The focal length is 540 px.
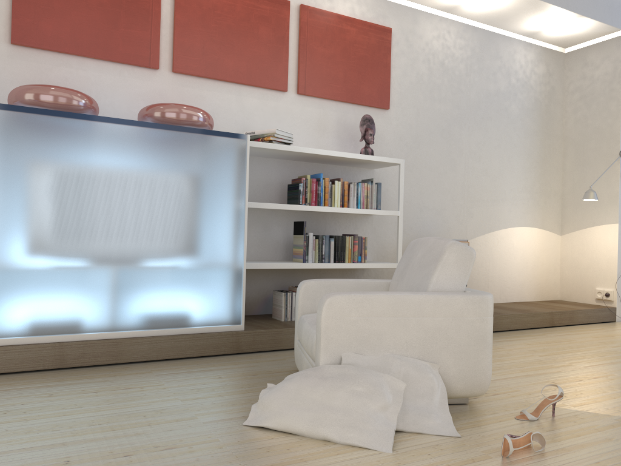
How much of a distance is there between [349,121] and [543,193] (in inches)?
111

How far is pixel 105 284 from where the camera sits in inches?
133

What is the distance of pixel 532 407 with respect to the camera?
9.03 ft

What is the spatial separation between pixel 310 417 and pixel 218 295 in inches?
64.1

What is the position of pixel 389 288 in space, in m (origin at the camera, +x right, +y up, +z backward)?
(0.49, -0.35, -3.35)

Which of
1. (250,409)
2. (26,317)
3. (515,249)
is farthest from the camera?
(515,249)

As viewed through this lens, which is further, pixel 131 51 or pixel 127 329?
pixel 131 51

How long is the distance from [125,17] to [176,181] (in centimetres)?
144

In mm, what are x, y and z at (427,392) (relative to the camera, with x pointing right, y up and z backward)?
(543, -743, -2502)

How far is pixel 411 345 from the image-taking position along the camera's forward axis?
260 centimetres

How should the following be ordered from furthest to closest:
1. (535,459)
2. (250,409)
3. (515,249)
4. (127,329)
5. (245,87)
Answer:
1. (515,249)
2. (245,87)
3. (127,329)
4. (250,409)
5. (535,459)

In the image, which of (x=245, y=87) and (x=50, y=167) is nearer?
(x=50, y=167)

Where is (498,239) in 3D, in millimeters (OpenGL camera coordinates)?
(2114, -78, -6038)

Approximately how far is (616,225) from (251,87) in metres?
4.29

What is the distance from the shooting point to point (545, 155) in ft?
21.0

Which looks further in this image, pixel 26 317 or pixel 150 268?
pixel 150 268

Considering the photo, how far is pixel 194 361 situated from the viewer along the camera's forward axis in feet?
11.6

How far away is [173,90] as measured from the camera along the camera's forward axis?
4.25 m

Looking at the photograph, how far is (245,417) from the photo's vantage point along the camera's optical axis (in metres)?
2.47

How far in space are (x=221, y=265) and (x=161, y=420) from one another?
1.47 metres

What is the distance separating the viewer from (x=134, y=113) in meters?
4.11

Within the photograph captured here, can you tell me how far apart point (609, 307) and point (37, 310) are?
5.63 meters

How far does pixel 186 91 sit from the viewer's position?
430 cm
